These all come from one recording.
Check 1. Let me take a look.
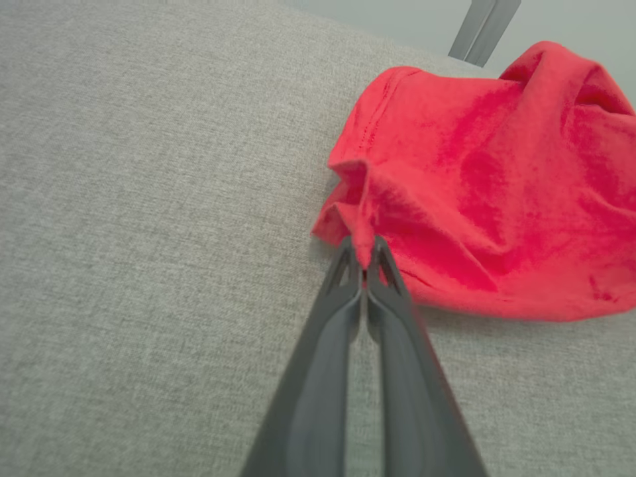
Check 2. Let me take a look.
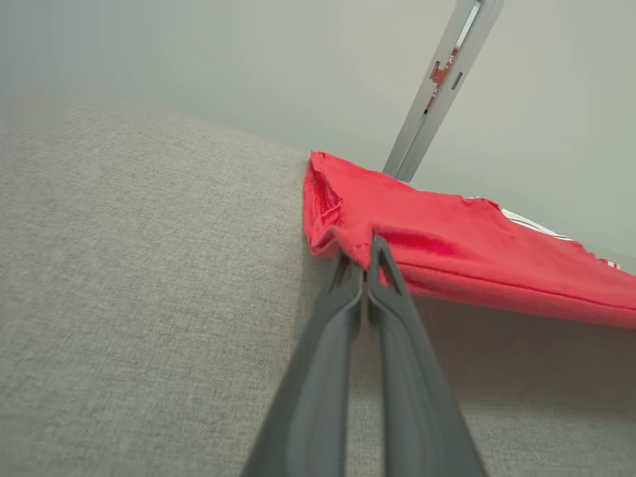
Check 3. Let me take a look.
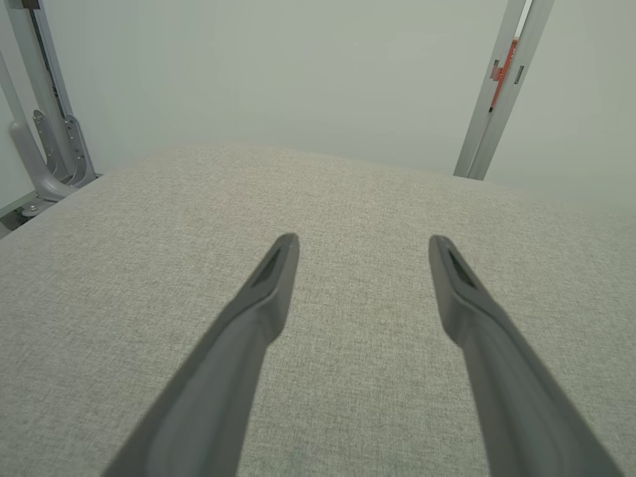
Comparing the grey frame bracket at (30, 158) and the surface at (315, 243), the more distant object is the grey frame bracket at (30, 158).
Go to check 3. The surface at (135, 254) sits 10.6 inches from the camera.
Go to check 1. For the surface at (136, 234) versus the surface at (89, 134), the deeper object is the surface at (89, 134).
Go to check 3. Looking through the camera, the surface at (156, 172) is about 15.3 inches away.
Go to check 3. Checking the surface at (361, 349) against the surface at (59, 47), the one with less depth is the surface at (361, 349).
